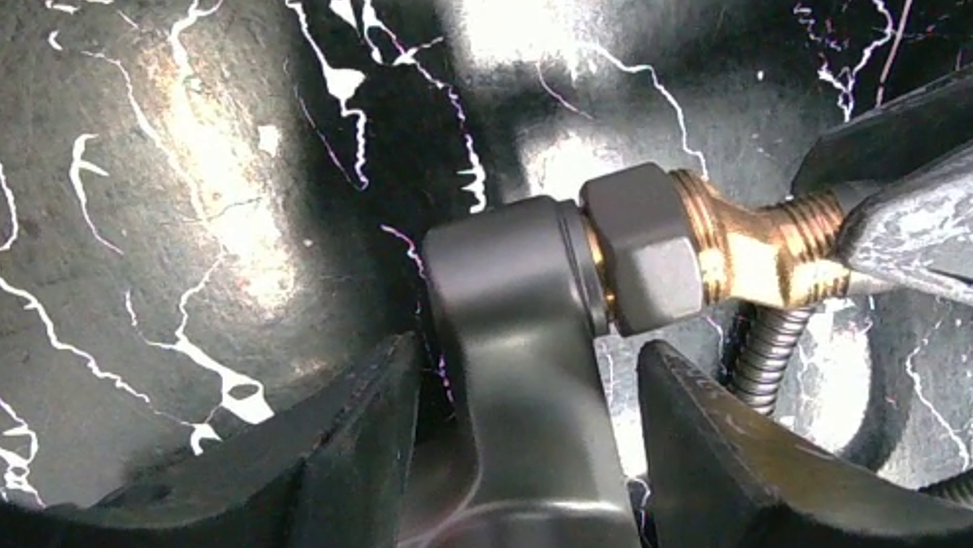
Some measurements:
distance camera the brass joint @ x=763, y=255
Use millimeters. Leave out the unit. 137
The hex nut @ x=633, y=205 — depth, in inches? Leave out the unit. 5
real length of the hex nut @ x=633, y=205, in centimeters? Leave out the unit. 3
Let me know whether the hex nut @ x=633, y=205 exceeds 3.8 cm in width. no
